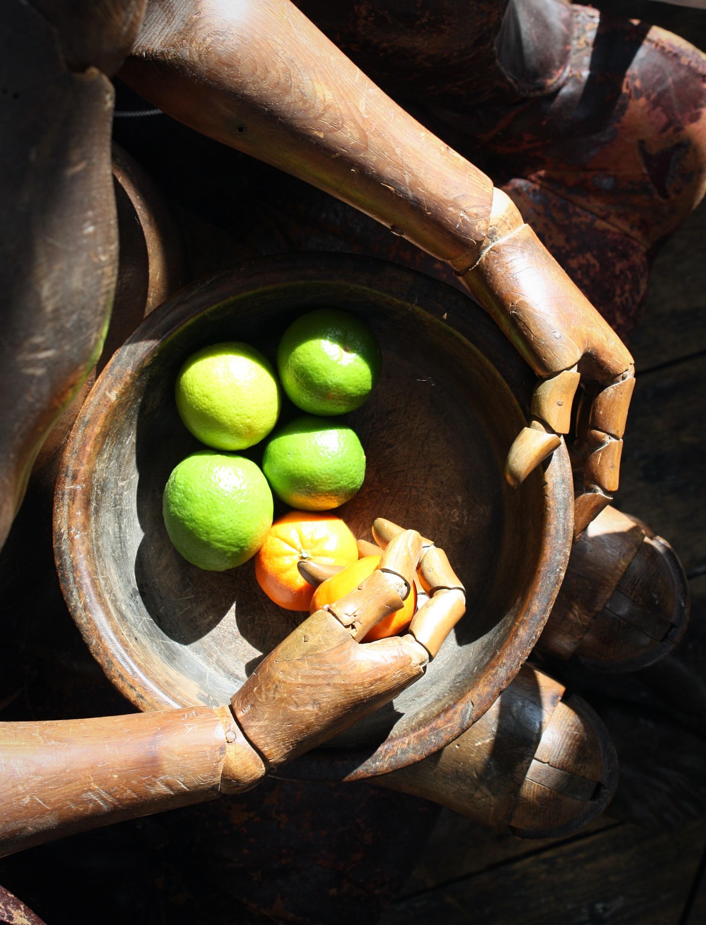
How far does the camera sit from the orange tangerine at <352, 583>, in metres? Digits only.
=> 0.537
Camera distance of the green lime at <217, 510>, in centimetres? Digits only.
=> 55.3
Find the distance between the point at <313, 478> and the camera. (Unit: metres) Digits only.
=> 0.576
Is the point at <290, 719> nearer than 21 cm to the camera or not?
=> no
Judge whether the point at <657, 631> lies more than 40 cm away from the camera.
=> yes
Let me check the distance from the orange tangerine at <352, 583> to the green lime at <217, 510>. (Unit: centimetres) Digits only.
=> 8.7
